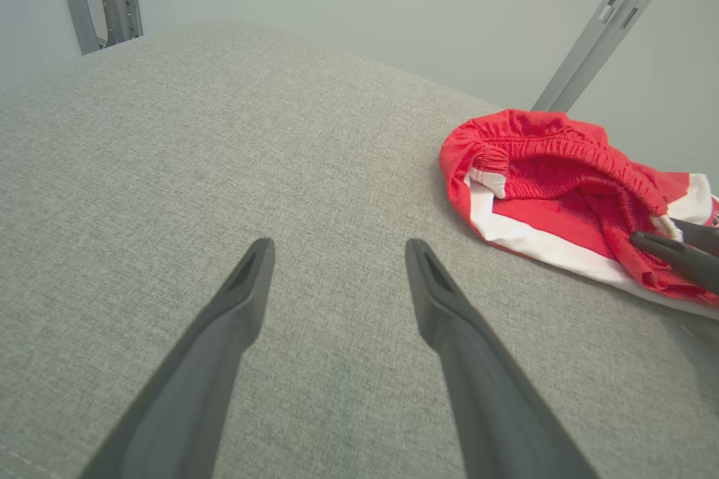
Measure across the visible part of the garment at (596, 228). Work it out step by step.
Physical span ≈ 8.1 cm
Edges: (581, 274), (623, 154)
Apparent span = √((623 - 581)² + (274 - 154)²) = 127 px
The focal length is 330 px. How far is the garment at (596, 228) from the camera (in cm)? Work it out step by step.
Depth = focal length × physical span / apparent span = 330 × 8.1 / 127 = 21.0 cm
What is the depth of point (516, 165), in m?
0.226
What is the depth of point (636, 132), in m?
0.584
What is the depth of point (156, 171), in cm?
18.5
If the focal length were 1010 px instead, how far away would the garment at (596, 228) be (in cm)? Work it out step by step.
Depth = focal length × physical span / apparent span = 1010 × 8.1 / 127 = 64.4 cm
